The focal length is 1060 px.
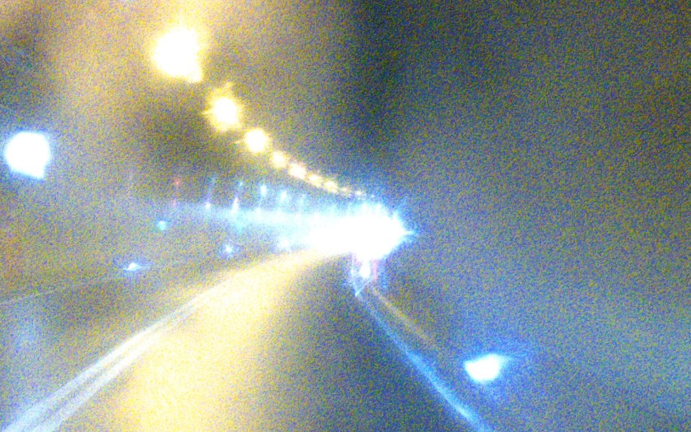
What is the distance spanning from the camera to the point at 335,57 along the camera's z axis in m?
23.1

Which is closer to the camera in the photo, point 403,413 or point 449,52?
point 403,413

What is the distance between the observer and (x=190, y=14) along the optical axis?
18.4m

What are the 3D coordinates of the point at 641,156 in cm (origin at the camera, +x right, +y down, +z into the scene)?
(278, -53, 1009)

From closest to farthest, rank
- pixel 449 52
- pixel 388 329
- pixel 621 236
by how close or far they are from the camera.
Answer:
1. pixel 621 236
2. pixel 388 329
3. pixel 449 52

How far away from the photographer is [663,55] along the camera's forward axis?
929cm

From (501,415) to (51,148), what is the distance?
22.8m

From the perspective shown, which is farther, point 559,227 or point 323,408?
point 559,227

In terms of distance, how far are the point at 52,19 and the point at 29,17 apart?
51 centimetres

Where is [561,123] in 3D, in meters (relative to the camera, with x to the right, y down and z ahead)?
(2.57, -1.04, 12.73)

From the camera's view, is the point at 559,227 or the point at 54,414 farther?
the point at 559,227

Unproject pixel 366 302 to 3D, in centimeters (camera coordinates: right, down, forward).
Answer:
(44, 176, 2236)

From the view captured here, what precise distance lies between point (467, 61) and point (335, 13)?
245 cm

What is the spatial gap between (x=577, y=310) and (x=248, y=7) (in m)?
8.68

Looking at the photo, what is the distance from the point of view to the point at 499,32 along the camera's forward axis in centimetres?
1481

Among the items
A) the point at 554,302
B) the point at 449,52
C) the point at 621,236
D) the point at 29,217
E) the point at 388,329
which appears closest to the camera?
the point at 621,236

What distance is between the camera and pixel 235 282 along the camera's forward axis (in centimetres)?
2895

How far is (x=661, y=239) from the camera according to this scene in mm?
9357

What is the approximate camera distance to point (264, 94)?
29.9 meters

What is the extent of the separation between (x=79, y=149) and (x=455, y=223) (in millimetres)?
15164

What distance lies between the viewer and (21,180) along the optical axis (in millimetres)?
27050

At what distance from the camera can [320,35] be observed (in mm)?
20647

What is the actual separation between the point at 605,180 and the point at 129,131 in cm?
2850
